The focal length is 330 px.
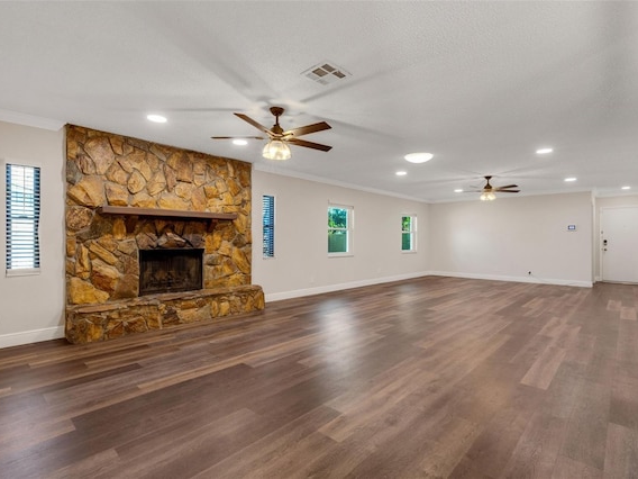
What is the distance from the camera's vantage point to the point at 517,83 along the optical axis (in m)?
2.83

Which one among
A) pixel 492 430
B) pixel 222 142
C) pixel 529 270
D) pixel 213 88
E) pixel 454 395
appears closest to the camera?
pixel 492 430

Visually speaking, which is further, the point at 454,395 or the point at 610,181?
the point at 610,181

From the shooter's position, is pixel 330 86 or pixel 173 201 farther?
pixel 173 201

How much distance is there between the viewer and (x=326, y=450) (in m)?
1.90

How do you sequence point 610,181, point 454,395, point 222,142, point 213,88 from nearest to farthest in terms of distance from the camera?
point 454,395 → point 213,88 → point 222,142 → point 610,181

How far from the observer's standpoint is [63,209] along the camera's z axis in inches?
164

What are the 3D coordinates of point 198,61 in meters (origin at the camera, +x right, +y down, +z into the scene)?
(-0.93, -1.38, 2.59)

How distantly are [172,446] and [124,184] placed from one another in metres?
3.73

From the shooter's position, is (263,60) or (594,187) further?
(594,187)

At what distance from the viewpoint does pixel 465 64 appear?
8.35 ft

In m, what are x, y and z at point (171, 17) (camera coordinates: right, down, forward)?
(-0.92, -1.39, 2.10)

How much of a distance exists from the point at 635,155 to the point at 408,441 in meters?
5.88

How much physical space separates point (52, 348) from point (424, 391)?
3.94 meters

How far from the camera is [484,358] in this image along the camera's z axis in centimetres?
331

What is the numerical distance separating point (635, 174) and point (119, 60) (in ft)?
28.6

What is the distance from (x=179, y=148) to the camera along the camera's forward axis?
514cm

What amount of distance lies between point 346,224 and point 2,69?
6.36m

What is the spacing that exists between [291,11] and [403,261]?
8.56 m

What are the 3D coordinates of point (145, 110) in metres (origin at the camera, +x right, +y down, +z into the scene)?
(-1.87, -1.39, 3.63)

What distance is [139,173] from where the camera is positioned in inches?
186

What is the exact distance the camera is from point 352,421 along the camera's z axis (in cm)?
220

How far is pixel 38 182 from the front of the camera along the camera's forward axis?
13.2 feet
